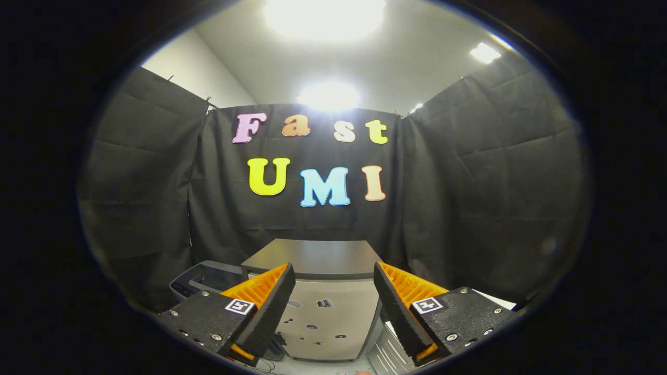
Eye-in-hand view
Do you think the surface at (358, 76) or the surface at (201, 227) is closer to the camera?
The surface at (201, 227).
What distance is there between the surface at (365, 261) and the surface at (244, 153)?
Approximately 47.3 in.
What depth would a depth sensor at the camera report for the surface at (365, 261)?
Approximately 17.1 in.
